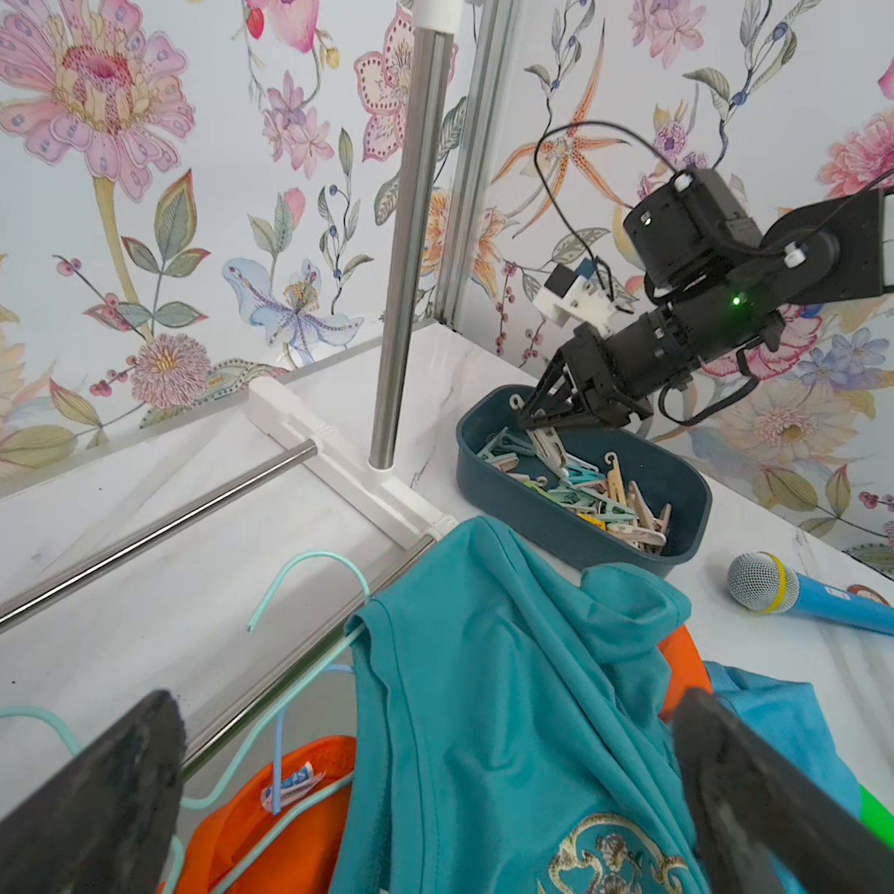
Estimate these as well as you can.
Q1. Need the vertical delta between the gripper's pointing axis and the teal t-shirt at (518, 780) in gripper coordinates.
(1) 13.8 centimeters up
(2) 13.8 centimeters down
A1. (2) 13.8 centimeters down

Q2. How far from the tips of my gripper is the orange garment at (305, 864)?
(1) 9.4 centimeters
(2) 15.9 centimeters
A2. (2) 15.9 centimeters

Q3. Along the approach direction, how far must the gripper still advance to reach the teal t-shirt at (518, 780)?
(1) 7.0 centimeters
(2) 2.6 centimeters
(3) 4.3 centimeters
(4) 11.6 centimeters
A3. (1) 7.0 centimeters

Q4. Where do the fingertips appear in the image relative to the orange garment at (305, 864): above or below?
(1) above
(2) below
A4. (1) above

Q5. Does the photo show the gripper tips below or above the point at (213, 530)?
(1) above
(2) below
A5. (2) below

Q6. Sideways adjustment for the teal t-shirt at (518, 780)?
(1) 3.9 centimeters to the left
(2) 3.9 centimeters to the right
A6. (2) 3.9 centimeters to the right

